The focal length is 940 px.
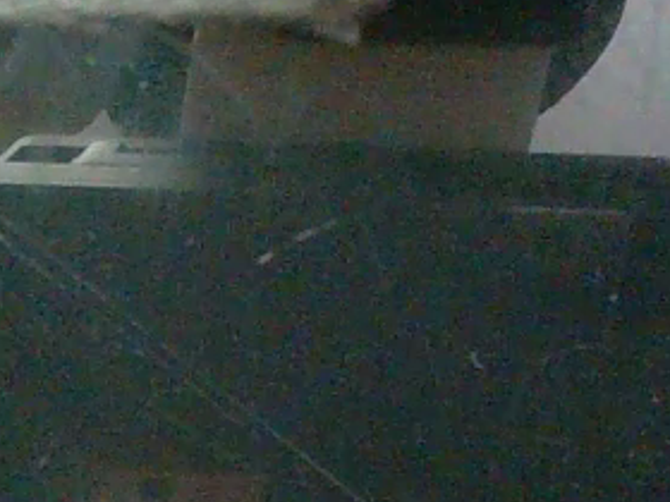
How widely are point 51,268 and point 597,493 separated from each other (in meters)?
0.036

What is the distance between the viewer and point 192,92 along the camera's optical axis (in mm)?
50

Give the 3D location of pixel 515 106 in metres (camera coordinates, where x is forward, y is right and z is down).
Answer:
(0.050, 0.010, -0.008)

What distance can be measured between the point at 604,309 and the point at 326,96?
0.066 ft

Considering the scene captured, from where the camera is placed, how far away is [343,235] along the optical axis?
5.3 cm

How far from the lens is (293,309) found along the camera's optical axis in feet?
0.181

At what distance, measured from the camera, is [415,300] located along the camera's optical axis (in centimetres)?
5.5

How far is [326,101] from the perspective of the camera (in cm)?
5.0

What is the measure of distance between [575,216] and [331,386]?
0.018 metres

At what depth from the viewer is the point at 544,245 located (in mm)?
53

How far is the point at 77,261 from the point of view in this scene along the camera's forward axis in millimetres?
55

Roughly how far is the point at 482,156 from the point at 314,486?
2.4 centimetres

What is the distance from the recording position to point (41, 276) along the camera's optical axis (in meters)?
0.055

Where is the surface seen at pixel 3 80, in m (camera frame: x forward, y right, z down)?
(0.050, -0.018, -0.009)

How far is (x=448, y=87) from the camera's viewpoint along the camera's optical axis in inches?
1.96

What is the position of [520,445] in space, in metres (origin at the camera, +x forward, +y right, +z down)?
(0.058, 0.012, 0.012)
